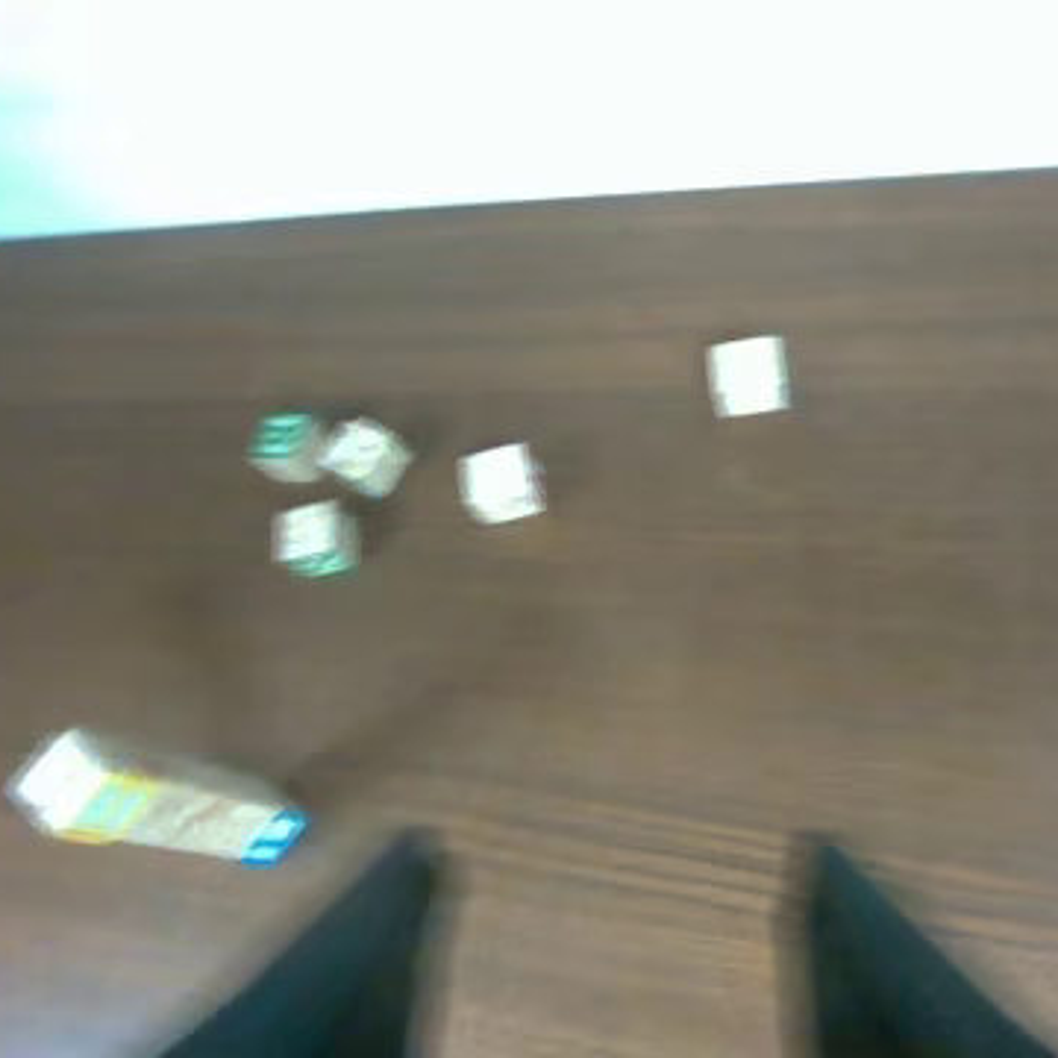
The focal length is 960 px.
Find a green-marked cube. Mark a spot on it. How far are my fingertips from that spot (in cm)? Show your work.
Where the fingertips would meet: pixel (606, 876), depth ≈ 9.5 cm
Green-marked cube: pixel (312, 530), depth ≈ 53.3 cm
Forward = object depth − fingertip depth = 53.3 − 9.5 = 43.8 cm
Right of the fingertips ≈ -16.5 cm
Down from the fingertips ≈ -3.2 cm
Straight-line distance = √(forward² + right² + down²) = √(43.8² + (-16.5)² + (-3.2)²) = 46.9 cm
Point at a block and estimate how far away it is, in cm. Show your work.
Position in the image: (504, 480)
Opposite edges: (494, 447), (509, 519)
Size in pixels = √((509 − 494)² + (519 − 447)²) = 74 px
Actual size ≈ 4.0 cm
Distance from the camera = focal length × actual size / size in pixels = 960 × 4.0 / 74 = 51.9 cm
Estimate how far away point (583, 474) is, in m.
0.54
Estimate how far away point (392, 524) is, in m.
0.56
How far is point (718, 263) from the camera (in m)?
0.58
